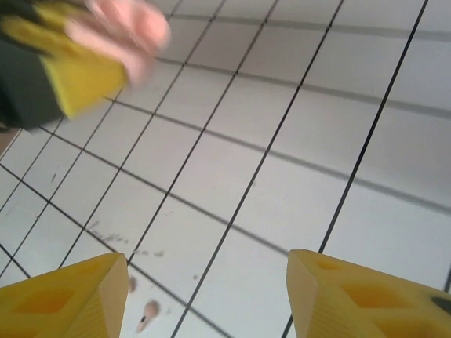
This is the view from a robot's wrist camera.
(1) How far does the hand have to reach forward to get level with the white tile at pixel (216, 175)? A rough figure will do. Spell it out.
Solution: Eleven inches.
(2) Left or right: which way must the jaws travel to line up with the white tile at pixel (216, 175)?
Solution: Right.
